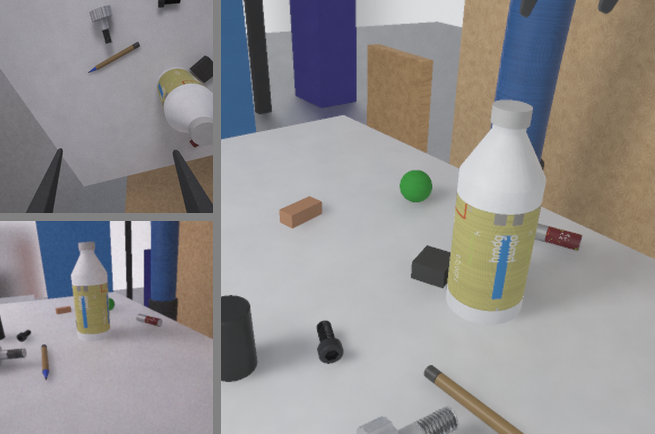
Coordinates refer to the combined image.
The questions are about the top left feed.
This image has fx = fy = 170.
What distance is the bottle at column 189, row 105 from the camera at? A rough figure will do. It's about 8 inches away.
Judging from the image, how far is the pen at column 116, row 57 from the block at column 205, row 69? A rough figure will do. Around 6 inches, point to point.
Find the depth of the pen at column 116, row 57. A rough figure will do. Depth: 13 inches.
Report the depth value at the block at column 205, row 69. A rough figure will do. That's 12 inches.
